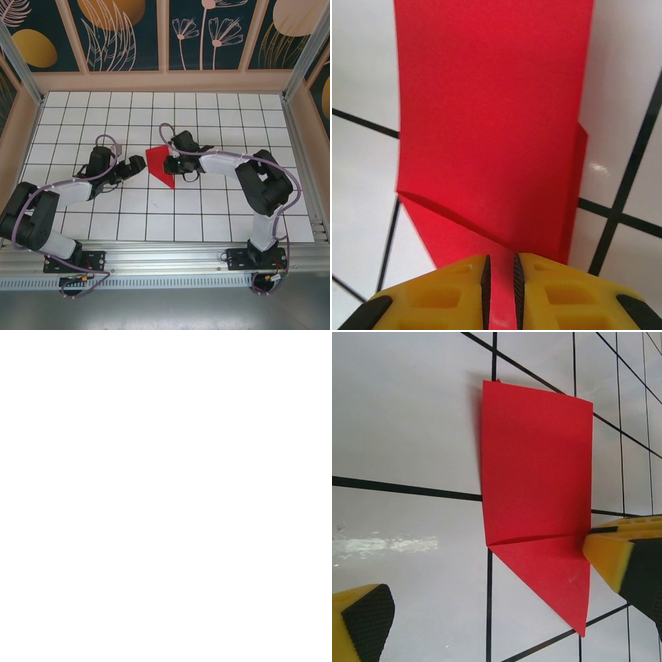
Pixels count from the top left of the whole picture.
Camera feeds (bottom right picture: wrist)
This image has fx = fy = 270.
### Am I, at my fingertips, closer than 0.077 m to the paper at (535, 483)?
[A] No
[B] Yes
A

